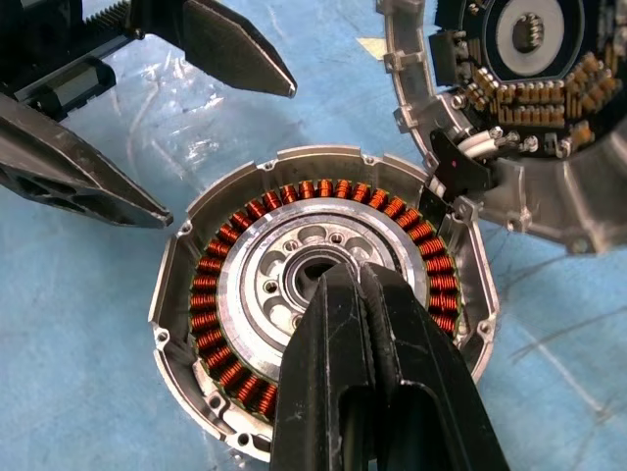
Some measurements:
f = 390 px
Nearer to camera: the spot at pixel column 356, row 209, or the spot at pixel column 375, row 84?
the spot at pixel column 356, row 209

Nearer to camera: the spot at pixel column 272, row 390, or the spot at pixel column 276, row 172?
the spot at pixel column 272, row 390

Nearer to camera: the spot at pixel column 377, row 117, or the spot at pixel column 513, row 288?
the spot at pixel column 513, row 288

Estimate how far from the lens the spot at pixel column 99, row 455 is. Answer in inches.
4.4 in

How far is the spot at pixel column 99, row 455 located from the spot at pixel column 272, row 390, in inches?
2.3 in

